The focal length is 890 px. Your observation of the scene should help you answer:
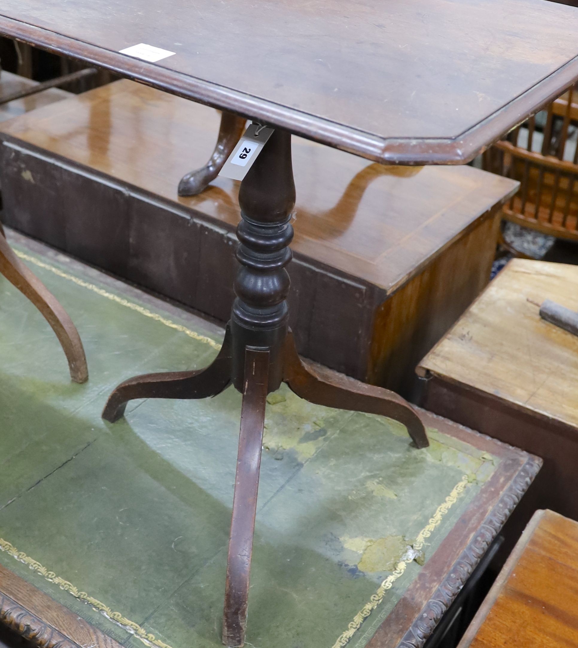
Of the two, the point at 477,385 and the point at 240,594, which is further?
the point at 477,385

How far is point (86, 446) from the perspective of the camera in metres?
1.53

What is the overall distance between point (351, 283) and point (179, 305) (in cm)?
48

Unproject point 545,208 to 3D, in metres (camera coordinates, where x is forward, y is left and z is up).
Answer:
(2.56, -0.74, 0.33)

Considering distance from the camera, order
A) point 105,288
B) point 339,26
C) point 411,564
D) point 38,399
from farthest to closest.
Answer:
point 105,288 > point 38,399 > point 411,564 > point 339,26

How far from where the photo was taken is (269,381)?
1.32m

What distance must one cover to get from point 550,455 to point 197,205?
2.75 ft

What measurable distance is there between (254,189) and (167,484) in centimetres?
56

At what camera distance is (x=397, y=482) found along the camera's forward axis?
152 centimetres

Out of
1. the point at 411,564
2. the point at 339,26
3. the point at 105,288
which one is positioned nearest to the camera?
the point at 339,26

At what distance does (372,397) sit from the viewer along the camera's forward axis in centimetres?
146

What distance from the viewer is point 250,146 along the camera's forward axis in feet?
3.55

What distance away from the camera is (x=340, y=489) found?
1497 mm

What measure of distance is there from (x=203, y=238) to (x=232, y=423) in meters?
0.41

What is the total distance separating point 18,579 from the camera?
4.19 ft

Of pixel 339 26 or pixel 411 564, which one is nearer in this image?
pixel 339 26

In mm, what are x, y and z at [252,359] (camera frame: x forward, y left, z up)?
(1284, 53, -52)

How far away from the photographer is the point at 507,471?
1548 mm

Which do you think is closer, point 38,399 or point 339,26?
point 339,26

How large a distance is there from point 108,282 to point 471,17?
103cm

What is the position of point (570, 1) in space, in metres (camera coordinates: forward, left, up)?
(2.65, -0.85, 0.97)

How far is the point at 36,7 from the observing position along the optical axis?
1132 millimetres

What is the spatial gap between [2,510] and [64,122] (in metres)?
1.06
